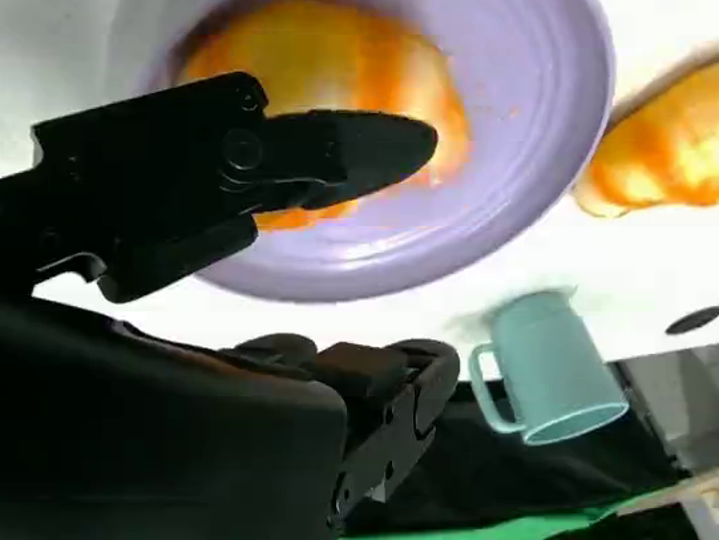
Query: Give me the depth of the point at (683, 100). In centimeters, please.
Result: 23.0 cm
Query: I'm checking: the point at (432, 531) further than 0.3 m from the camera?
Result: yes
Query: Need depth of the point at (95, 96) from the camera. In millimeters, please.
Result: 183 mm
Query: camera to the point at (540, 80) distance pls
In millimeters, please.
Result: 211 mm
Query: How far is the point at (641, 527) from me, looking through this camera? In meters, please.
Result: 3.294 m
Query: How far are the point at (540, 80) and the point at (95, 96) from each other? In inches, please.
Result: 6.7 in
